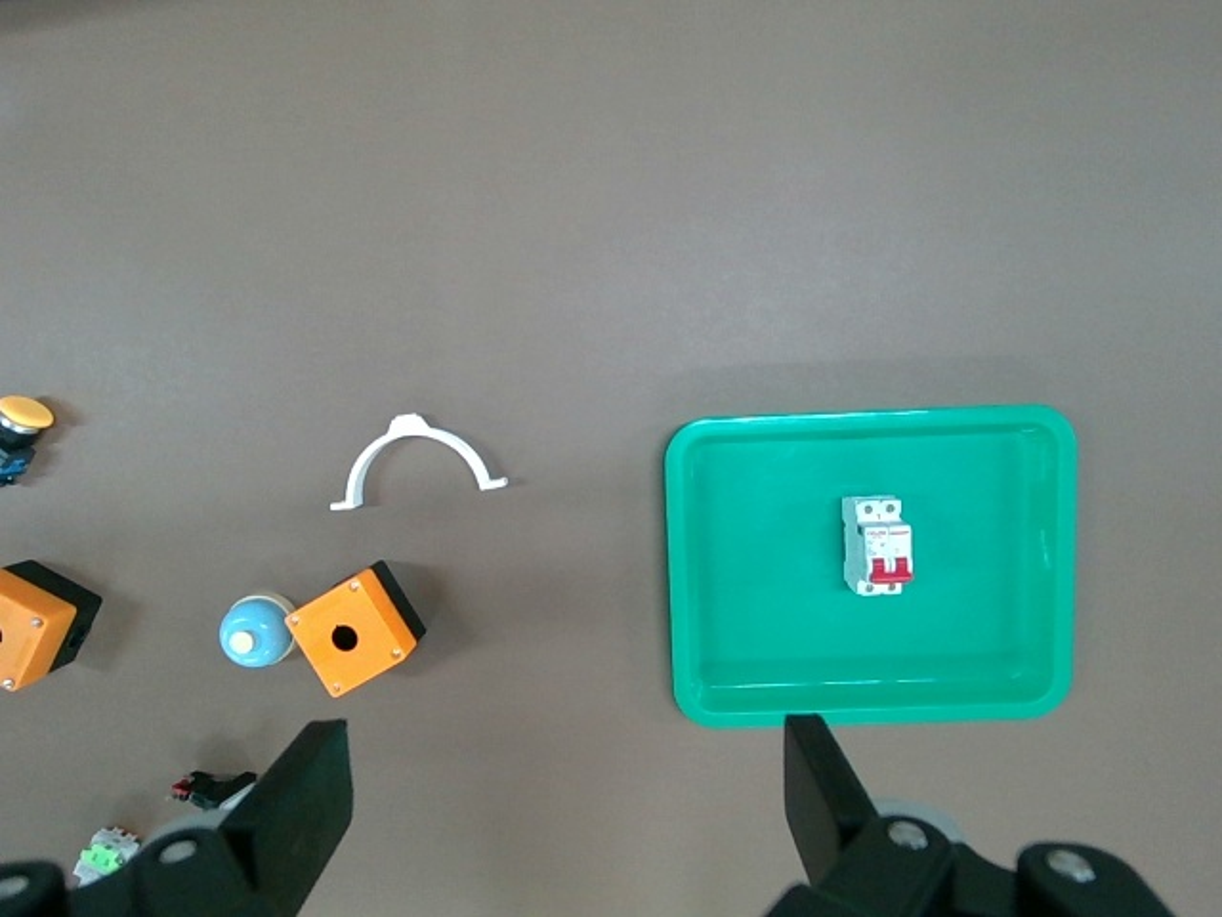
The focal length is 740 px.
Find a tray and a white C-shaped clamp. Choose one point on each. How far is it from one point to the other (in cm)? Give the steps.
Tray: pixel (774, 639), depth ≈ 64.0 cm
White C-shaped clamp: pixel (409, 425), depth ≈ 61.8 cm
Difference in the image plane ≈ 36.1 cm
Depth difference = 64.0 − 61.8 = 2.2 cm
Distance = √(difference in the image plane² + depth difference²) = √(36.1² + 2.2²) = 36.2 cm
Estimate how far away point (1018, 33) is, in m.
0.584
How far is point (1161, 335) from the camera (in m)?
0.603
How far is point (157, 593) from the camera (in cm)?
65.6
